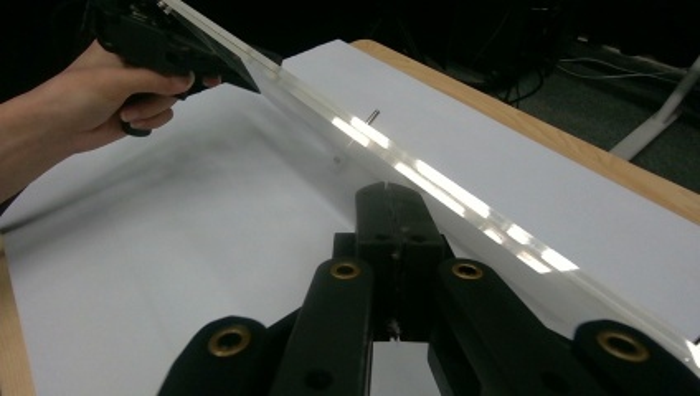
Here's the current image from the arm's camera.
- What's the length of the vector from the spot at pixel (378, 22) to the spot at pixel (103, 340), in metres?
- It comes to 1.543 metres.
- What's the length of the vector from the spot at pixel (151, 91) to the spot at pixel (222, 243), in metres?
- It comes to 0.140 metres.
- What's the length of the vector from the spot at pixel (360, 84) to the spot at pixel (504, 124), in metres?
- It comes to 0.201 metres.
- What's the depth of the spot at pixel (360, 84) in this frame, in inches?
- Depth: 20.0 inches.
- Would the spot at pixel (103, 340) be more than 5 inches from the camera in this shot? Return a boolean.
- True
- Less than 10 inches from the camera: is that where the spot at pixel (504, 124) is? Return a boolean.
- False
